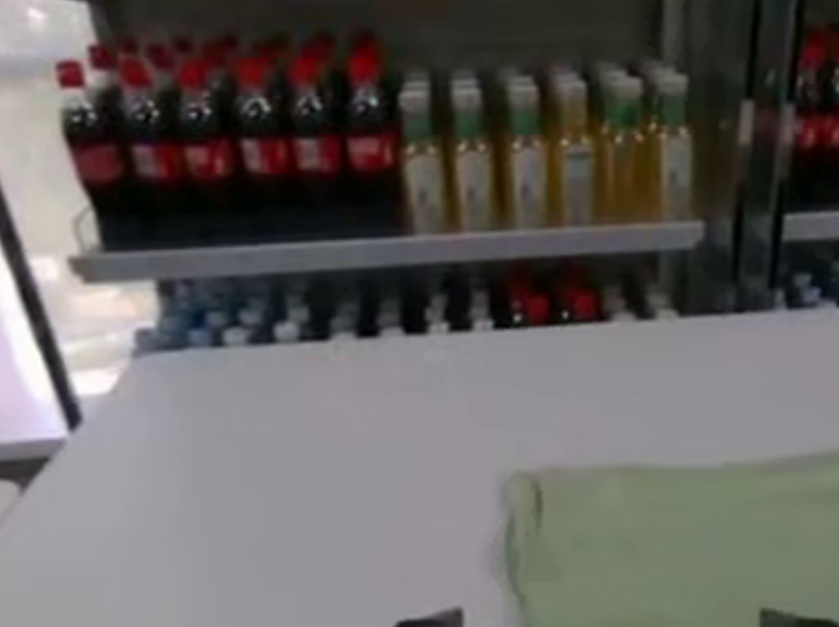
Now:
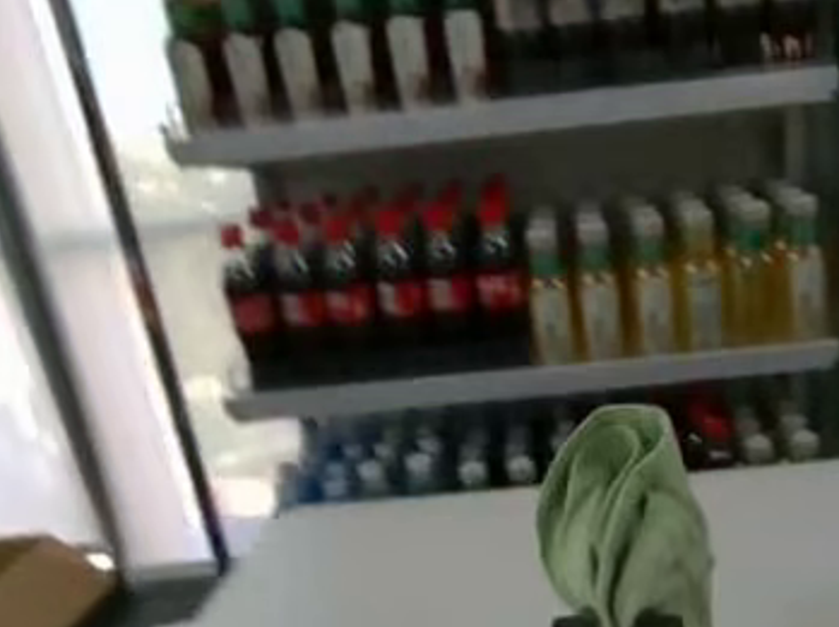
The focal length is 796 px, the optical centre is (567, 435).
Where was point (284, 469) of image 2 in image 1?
[141, 336]
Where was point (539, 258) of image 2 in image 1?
[412, 122]
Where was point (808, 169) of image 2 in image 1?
[683, 50]
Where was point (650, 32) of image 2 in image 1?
out of view
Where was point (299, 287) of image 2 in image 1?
[151, 137]
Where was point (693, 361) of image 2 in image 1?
[564, 236]
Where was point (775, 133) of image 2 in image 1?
[654, 12]
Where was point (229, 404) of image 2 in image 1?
[76, 263]
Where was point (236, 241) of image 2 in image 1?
[77, 81]
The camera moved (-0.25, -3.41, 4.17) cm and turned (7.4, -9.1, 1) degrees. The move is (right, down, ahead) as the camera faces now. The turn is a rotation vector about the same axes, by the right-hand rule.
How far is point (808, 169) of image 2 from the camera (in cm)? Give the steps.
Same point in image 1: (683, 50)
Lens distortion: small
Without the rotation = (683, 50) rotated by (-7.4, 9.1, -1) degrees = (801, 156)
Disparity in y = 156 - 169 = -13 px
Pixels from centre = 156 - 435 = -279 px
Depth = (focal length * move down - pixels from centre * move ahead) / disparity = (796 * (-3.41) - (-279) * 4.17) / (-13) = (-2714.36 - (-1163.43)) / (-13) = -1550.93 / (-13) = 119.3 cm
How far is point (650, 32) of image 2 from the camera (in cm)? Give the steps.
Same point in image 1: out of view, so can't triangulate
Estimated depth ≈ 104.2 cm
